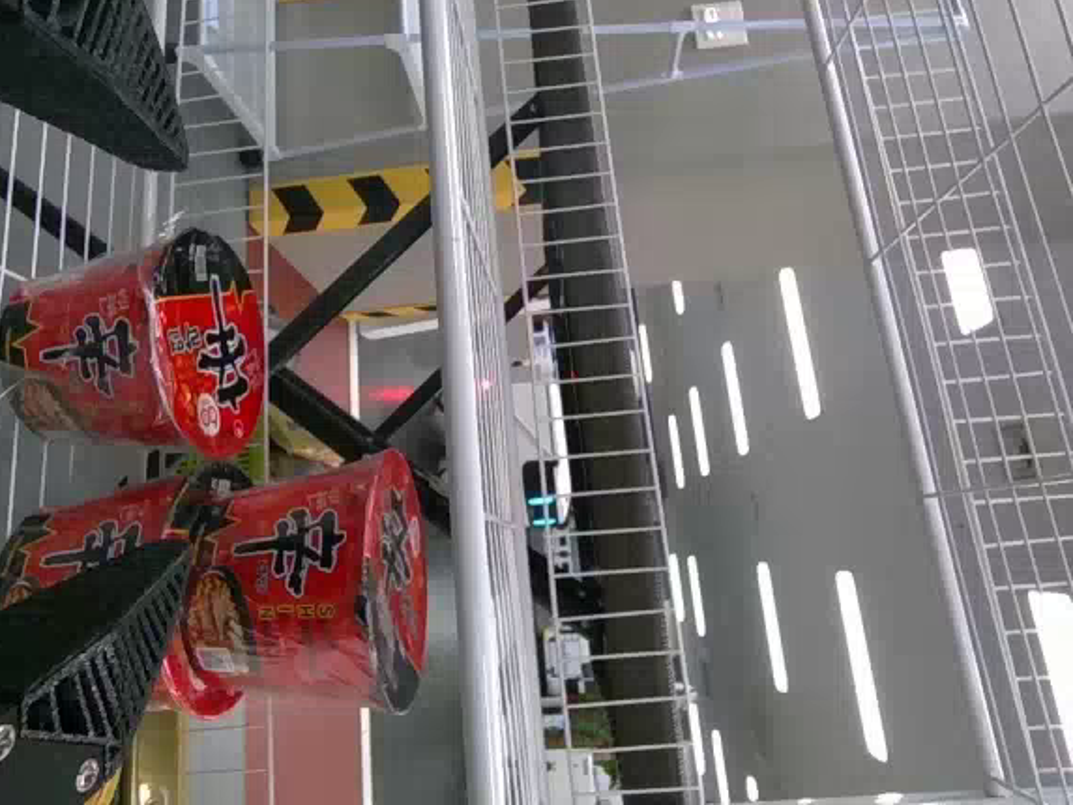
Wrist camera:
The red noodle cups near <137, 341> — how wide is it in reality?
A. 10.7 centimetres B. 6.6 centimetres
A. 10.7 centimetres
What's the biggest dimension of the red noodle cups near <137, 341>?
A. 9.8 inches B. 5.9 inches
B. 5.9 inches
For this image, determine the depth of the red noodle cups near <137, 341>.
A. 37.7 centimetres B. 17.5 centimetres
A. 37.7 centimetres
